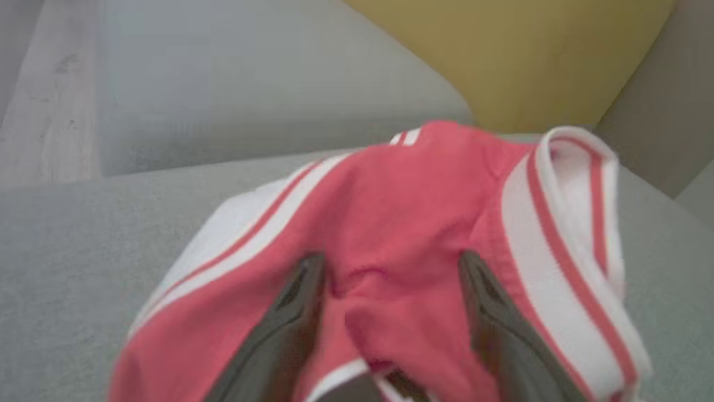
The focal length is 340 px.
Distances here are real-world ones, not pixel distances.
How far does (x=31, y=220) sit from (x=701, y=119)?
98.7 cm

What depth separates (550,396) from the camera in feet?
0.184

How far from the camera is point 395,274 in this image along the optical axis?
10.0 cm

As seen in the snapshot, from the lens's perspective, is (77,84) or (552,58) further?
(77,84)

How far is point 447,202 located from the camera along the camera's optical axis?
0.110 metres

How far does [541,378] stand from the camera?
0.196 ft

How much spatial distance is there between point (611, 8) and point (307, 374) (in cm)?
68.7

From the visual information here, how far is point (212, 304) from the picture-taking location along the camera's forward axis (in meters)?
0.092

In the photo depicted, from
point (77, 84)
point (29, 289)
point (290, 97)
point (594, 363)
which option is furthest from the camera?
point (77, 84)

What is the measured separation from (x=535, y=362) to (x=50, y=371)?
191 millimetres

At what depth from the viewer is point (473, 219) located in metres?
0.107

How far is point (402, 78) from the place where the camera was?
580mm

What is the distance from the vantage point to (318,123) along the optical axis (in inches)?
18.45

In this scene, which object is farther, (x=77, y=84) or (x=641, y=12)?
(x=77, y=84)

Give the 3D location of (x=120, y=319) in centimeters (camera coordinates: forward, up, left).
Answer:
(16.9, -5.8, 11.5)

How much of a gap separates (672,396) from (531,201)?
0.213m

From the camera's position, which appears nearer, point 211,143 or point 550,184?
point 550,184

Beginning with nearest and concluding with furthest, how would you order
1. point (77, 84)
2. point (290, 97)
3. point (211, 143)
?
point (211, 143) → point (290, 97) → point (77, 84)

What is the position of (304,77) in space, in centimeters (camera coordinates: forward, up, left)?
(50.0, 16.9, 7.1)

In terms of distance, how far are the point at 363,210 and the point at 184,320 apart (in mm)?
58

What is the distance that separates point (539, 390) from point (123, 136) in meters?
0.469

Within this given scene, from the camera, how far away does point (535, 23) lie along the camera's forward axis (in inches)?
21.88

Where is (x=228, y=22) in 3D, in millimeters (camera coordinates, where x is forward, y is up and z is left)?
(581, 279, 199)
